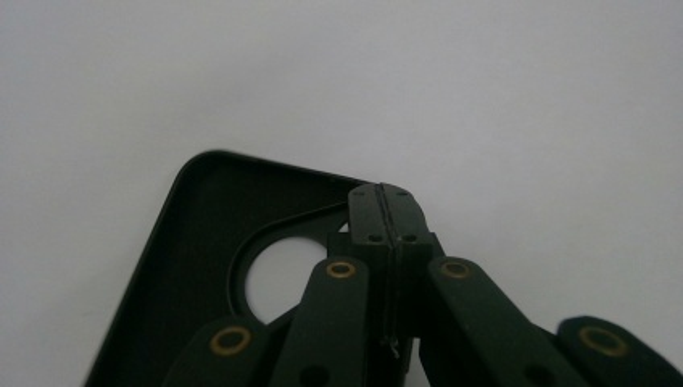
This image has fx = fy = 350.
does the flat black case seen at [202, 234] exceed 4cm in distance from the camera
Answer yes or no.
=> Yes.
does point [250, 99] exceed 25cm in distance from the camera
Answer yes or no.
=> No.
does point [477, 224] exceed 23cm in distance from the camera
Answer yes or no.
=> No.
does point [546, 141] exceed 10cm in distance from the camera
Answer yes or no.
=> Yes.
